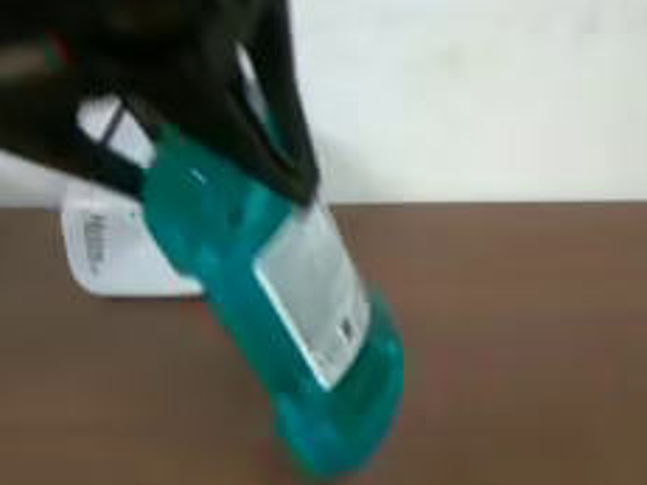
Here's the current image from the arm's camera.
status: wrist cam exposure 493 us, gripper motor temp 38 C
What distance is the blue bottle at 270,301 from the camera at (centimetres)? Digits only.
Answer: 30.1
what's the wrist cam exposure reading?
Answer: The wrist cam exposure is 493 us.
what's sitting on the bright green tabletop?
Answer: Tabletop is brown; a white object's on it.
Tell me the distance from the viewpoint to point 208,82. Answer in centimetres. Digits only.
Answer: 23.2
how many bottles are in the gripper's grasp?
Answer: The gripper is holding one bottle.
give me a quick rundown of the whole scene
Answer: A black gripper is holding a tilted teal bottle with a pale label over a brown surface. Behind it is a white rounded object with dark lettering, against a white wall. The image is a bit blurry.
